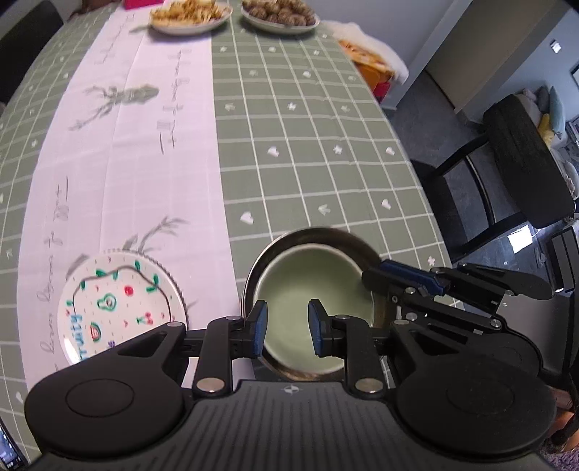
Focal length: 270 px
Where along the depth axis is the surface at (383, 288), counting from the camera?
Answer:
19.5 cm.
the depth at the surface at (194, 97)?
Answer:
36.7 cm.
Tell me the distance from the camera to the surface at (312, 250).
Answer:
21.7 cm.
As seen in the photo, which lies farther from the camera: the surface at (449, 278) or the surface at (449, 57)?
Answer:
The surface at (449, 57).
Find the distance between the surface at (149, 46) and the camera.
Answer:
39.4 cm.
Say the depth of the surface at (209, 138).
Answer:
34.5 cm.
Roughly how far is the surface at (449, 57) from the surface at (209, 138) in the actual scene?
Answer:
274.6 cm.
